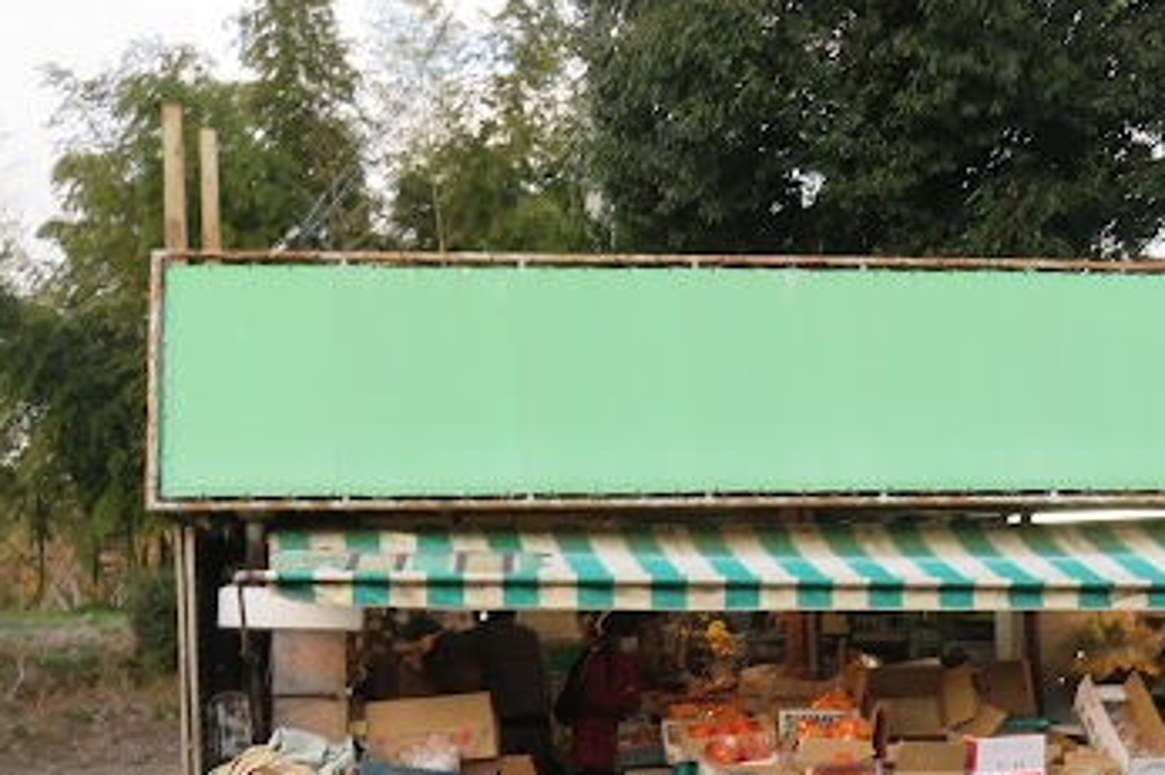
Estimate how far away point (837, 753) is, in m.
7.68
